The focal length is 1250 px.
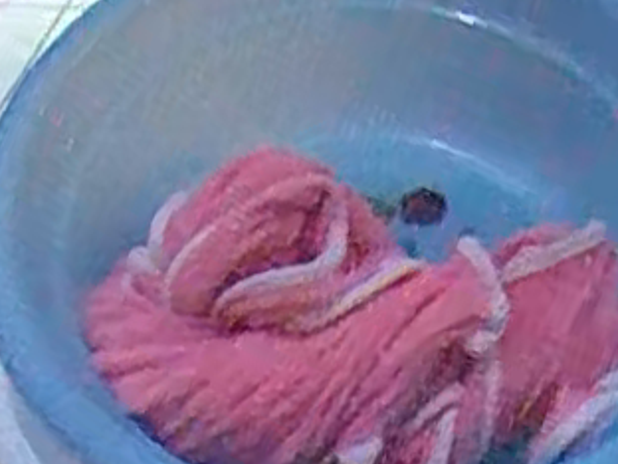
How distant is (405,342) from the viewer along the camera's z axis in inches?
22.51

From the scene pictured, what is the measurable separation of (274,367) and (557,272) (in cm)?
13.8

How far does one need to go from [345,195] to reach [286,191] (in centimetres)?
2.9

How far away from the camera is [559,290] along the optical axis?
1.832 feet

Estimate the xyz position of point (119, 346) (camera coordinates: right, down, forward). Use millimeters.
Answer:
(-89, 54, 593)

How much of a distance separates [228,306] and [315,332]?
0.04m

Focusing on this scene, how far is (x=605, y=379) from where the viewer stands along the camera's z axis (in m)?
0.56

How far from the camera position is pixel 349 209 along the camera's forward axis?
23.13 inches

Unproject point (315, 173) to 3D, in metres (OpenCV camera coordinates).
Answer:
(0.003, -0.028, 0.600)

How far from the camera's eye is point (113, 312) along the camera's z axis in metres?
0.60

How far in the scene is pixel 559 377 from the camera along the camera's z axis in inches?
21.95

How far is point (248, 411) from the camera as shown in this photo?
58.5cm

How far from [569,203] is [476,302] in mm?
190

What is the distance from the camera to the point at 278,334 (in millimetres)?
582

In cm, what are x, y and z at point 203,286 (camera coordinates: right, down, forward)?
(-4.9, 2.5, 58.5)

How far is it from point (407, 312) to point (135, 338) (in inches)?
5.10

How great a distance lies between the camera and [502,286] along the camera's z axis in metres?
0.56

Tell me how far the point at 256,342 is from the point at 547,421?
0.454 ft
